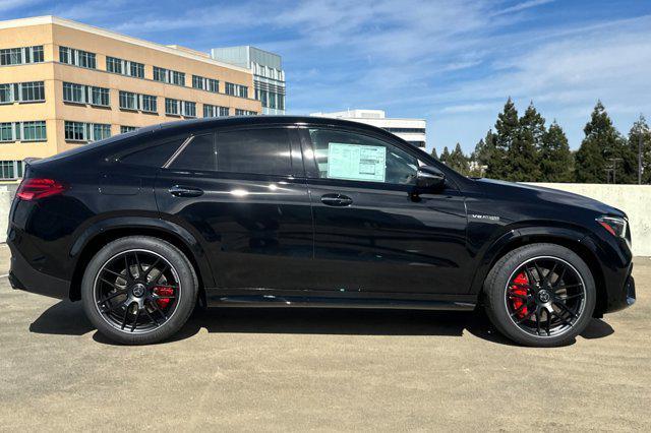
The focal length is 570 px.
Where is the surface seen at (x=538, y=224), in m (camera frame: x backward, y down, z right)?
(-4.23, 0.06, 1.58)

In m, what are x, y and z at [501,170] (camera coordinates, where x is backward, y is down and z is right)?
(-45.50, -3.68, 14.05)

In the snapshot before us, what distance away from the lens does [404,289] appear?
4223mm

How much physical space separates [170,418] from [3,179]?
2371 inches

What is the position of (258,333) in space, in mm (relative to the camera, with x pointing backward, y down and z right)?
(-4543, 934, -529)

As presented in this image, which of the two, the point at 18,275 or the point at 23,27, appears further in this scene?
the point at 23,27

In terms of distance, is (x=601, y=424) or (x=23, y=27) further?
(x=23, y=27)

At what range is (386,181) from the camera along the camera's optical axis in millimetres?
4320

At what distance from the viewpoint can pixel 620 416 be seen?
306 centimetres

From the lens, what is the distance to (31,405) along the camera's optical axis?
3137mm

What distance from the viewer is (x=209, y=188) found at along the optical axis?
4168 mm

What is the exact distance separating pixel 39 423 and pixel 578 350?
3.59m

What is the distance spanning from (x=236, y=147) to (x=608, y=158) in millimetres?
43688

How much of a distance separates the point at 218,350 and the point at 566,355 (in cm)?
251

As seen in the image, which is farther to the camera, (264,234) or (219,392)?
(264,234)

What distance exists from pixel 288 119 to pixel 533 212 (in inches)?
77.9

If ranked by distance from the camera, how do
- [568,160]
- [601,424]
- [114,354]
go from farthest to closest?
1. [568,160]
2. [114,354]
3. [601,424]

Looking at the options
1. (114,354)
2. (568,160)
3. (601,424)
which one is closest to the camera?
(601,424)

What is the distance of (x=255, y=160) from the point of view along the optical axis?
433 centimetres

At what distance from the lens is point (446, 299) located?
426 centimetres

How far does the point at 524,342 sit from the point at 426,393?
128 centimetres

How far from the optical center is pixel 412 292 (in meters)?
4.23

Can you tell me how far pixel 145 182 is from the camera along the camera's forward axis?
4.16 metres
